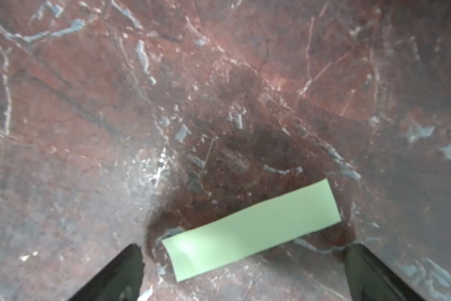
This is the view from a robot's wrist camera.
Before approaching the pale green sticky note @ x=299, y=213, how far must I move horizontally and vertically to be lined up? No need to be exact. Reply in plain English.
Answer: Aiming the tool tip at the pale green sticky note without moving forward requires 2 centimetres right and 2 centimetres up.
